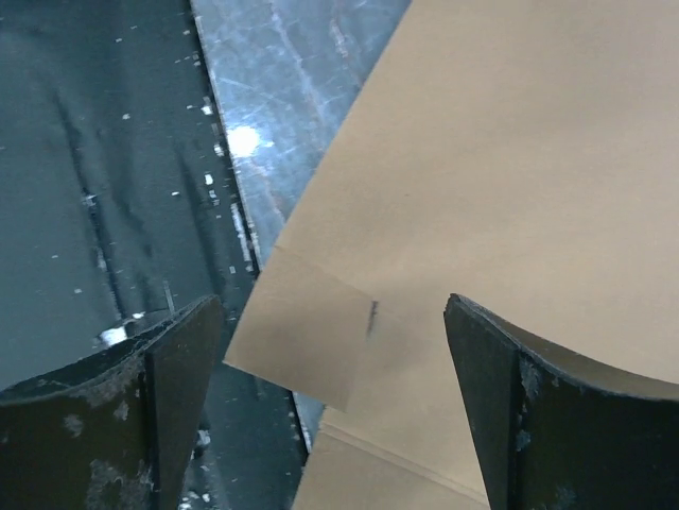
Report the depth value at the surface at column 488, row 473. Roughly is fine. roughly 111 millimetres
Estimate depth: the surface at column 31, row 72. Roughly is fine. roughly 169 millimetres
The surface at column 39, row 470 further away than the surface at column 632, row 254? Yes or no? no
For this photo, is the surface at column 510, row 15 or the surface at column 254, row 232 closer to the camera? the surface at column 254, row 232
What's the distance from my viewpoint to the surface at column 502, row 194? Roughly is fine. roughly 223 millimetres
